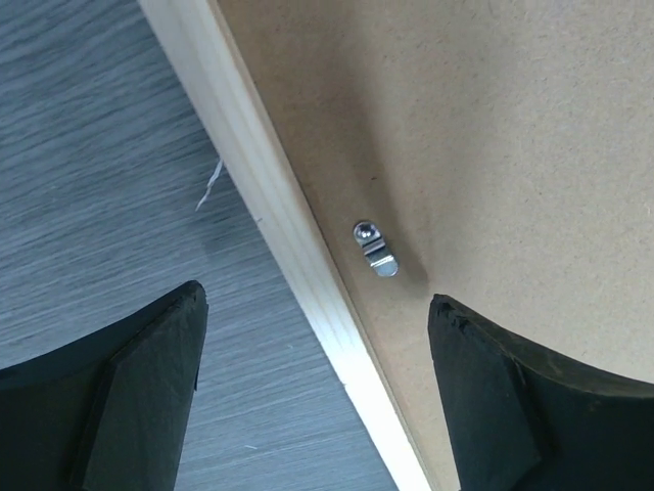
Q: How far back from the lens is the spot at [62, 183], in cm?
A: about 14.2 cm
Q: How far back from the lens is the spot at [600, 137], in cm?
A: about 13.5 cm
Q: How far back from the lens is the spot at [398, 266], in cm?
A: about 15.9 cm
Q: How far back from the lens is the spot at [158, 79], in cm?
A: about 12.5 cm
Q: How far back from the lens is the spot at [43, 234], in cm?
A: about 15.3 cm
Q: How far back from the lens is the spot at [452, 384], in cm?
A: about 12.2 cm
